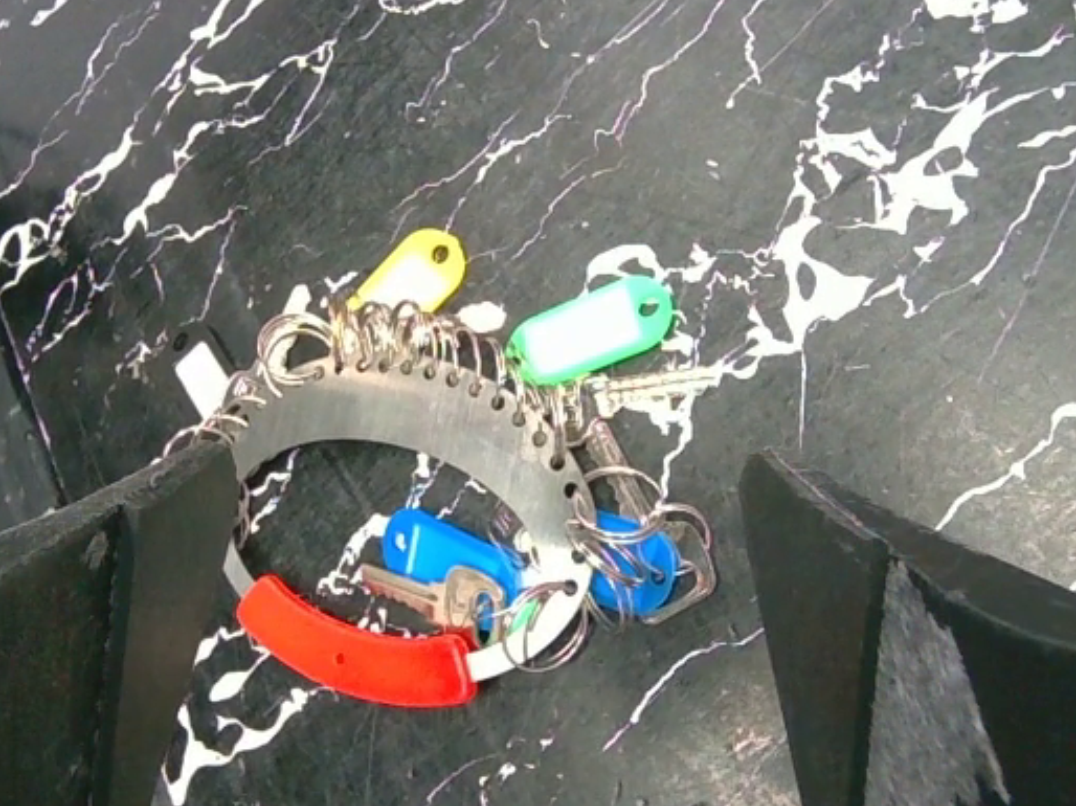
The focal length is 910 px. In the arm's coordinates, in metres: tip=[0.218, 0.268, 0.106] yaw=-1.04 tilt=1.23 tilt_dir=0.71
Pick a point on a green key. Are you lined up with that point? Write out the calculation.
Green key: at (599, 327)
Going straight down, the gripper lands at: (650, 525)
Gap right in the picture ≈ -0.013 m
Gap up in the picture ≈ 0.054 m
Picture right, in the arm's axes = (cos(yaw), sin(yaw)) = (cos(-1.04), sin(-1.04)) = (0.506, -0.862)
Picture up, in the arm's axes = (-sin(yaw), cos(yaw)) = (0.862, 0.506)
Move = gap right · picture right + gap up · picture up = -0.013 · (0.506, -0.862) + 0.054 · (0.862, 0.506) = (0.040, 0.039) m
New position = tip + move = (0.218, 0.268) + (0.040, 0.039) = (0.258, 0.307) m
Length of the move = √(0.040² + 0.039²) = 0.056 m
Lined up (within 0.02 m)? 0.056 ≥ 0.02, so no
